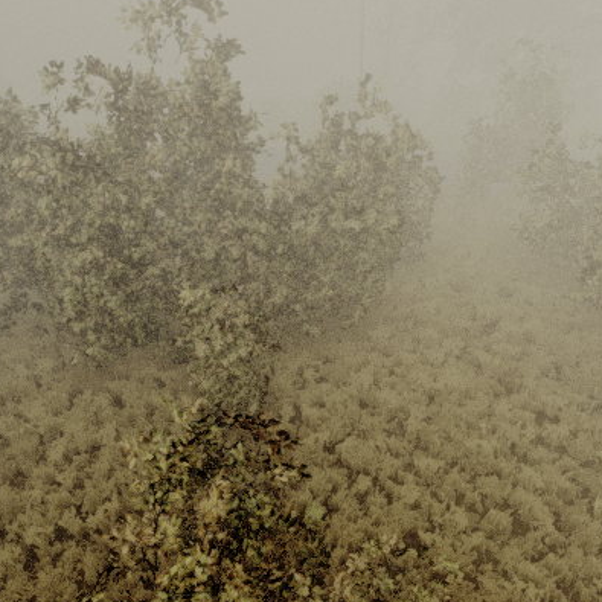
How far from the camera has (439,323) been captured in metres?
13.7

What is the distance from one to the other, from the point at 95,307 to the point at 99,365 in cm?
142

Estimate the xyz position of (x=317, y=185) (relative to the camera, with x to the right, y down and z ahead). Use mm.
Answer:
(419, -2791, 12663)

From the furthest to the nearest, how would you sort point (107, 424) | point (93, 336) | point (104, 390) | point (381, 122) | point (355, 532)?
point (381, 122) → point (104, 390) → point (93, 336) → point (107, 424) → point (355, 532)

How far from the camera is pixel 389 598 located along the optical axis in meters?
6.68

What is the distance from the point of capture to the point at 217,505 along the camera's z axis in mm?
3460

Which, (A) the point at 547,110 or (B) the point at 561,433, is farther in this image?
(A) the point at 547,110

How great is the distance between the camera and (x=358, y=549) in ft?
23.9

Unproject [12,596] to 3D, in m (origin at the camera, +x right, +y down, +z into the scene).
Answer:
(-4.24, 4.35, 6.64)

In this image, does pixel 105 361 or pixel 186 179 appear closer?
pixel 105 361

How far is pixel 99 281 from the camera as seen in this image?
411 inches

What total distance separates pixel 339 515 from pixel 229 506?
4.53m

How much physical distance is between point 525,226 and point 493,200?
6.39 meters

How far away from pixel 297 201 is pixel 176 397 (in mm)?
5637

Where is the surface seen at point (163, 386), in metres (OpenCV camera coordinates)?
(-3.42, 2.18, 12.00)

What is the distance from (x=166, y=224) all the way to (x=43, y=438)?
5.43 m

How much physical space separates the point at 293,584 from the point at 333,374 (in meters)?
7.27

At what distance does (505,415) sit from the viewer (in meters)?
10.1

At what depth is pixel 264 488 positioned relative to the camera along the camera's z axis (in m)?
8.89

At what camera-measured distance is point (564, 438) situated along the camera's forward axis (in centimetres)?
904

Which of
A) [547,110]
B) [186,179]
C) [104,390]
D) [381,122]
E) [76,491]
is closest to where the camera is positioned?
[76,491]
